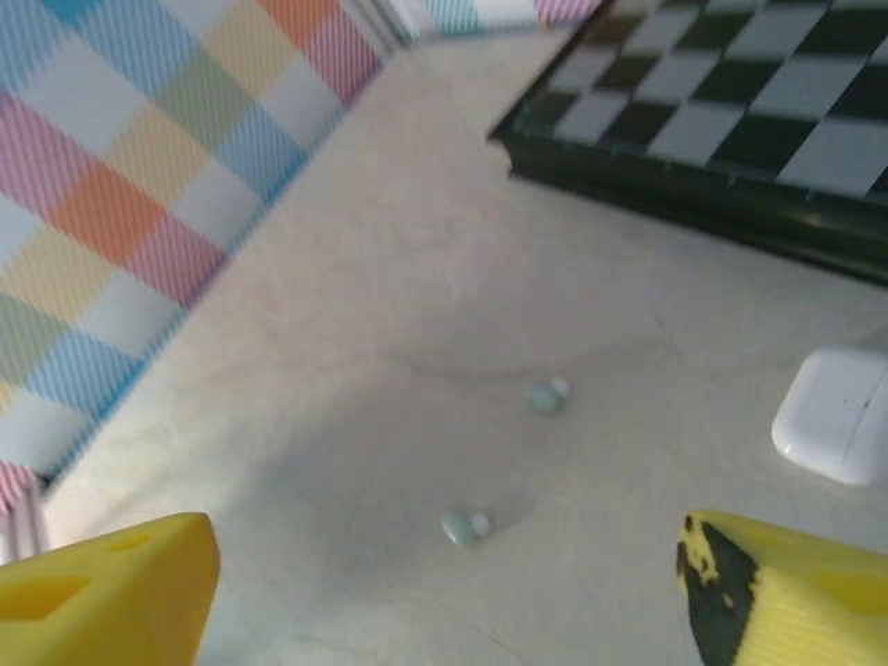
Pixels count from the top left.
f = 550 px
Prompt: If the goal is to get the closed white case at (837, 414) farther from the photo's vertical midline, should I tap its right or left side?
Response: left

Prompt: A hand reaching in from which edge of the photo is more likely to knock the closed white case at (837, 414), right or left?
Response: right

